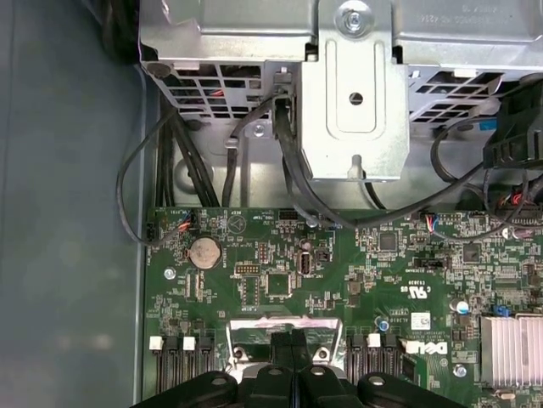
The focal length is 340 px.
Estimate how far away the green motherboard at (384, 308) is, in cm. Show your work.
Real size ~ 26.4 cm
Edges: (144, 302), (534, 312)
Size in the image = sqrt((534 - 144)**2 + (312 - 302)**2) = 390 px
Distance from the camera = focal length * real size / size in the image = 340 * 26.4 / 390 = 23.0 cm
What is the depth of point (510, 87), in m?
0.18
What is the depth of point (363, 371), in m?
0.22
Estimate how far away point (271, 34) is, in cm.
15.1
